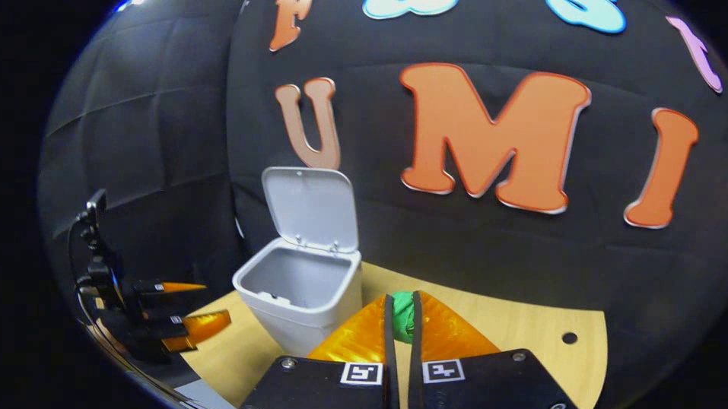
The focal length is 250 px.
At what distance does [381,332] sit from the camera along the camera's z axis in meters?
0.086

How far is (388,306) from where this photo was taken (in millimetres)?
108

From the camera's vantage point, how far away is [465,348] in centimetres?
6.8

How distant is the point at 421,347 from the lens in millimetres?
73

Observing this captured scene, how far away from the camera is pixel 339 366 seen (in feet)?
0.204

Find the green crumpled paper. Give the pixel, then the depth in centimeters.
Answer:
[403,314], 10.7 centimeters

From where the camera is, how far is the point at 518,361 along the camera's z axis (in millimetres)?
51

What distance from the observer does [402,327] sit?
10.0cm
